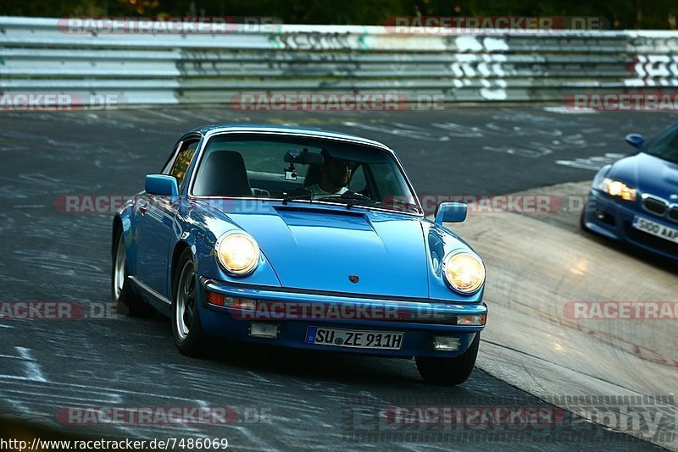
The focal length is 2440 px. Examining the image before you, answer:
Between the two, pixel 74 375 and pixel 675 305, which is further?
pixel 675 305

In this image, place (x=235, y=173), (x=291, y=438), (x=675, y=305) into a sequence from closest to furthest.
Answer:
(x=291, y=438), (x=235, y=173), (x=675, y=305)

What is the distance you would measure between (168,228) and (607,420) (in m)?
3.01

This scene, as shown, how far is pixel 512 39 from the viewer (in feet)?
144

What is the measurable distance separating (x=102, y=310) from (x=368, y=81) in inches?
1004

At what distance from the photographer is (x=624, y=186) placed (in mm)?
25391

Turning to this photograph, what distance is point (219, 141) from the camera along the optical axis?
601 inches

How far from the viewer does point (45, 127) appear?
107ft

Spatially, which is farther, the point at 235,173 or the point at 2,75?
the point at 2,75

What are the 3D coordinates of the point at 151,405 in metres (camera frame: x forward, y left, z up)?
(10.88, 0.84, -0.80)

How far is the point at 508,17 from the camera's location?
76.7m

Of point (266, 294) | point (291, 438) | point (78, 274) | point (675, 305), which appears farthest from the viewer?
point (675, 305)

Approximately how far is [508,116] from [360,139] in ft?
87.7

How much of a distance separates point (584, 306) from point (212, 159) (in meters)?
7.16

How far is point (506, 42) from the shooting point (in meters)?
43.8

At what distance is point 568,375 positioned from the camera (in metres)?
15.9

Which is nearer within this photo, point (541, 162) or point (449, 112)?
point (541, 162)

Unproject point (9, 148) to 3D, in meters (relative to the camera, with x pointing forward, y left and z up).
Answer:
(29.22, 3.94, 0.93)

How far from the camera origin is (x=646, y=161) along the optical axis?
26.3 m

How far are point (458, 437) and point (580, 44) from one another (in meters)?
35.0

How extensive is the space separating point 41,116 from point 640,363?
680 inches

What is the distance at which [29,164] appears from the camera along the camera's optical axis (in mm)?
27609

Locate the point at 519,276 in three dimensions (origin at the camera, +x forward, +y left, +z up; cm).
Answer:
(2225, -165, -46)
